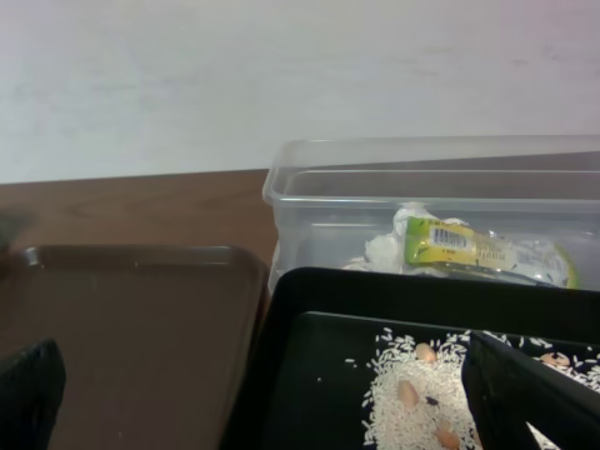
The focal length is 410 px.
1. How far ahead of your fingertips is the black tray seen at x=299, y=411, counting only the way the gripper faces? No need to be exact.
Estimated 0.12 metres.
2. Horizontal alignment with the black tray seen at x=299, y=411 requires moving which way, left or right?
Right for the black tray seen at x=299, y=411.
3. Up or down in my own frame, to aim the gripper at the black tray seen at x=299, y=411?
It's down in the gripper's frame.
